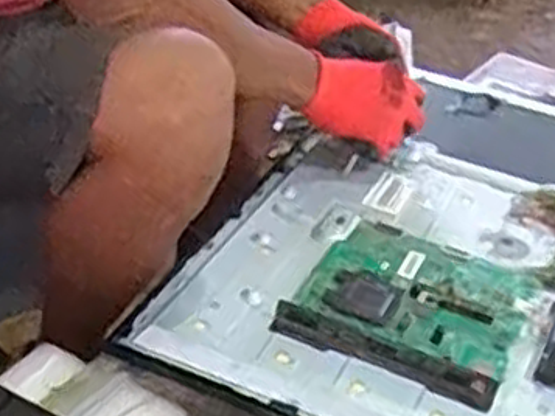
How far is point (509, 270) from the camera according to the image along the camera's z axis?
0.980m

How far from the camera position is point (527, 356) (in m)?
0.864

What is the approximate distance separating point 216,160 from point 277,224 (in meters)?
0.185

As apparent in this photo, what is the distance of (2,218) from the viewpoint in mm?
1113

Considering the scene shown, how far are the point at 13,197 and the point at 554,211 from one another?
58.9 centimetres

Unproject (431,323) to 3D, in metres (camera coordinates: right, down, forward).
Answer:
(0.136, 0.102, 0.879)

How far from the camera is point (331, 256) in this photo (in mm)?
952

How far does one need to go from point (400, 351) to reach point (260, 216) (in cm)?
23.6

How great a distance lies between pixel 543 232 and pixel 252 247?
0.316m

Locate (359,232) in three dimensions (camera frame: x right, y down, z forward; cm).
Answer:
(8.3, 2.4, 100.0)

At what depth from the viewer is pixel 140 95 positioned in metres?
0.777

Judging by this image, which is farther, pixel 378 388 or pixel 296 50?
pixel 296 50

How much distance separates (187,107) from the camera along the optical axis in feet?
2.592

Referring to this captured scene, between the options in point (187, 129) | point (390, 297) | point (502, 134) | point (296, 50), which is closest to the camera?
point (187, 129)

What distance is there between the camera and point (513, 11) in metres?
2.403

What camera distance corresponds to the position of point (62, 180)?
2.831ft

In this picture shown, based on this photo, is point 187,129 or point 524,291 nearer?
point 187,129

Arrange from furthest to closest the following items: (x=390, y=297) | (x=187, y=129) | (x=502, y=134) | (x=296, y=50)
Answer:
(x=502, y=134), (x=296, y=50), (x=390, y=297), (x=187, y=129)

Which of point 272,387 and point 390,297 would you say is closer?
point 272,387

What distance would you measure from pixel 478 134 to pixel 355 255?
33.3 centimetres

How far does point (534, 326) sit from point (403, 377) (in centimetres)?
14.6

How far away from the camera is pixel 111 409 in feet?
2.620

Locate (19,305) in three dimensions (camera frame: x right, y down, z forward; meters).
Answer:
(-0.318, 0.120, 1.212)
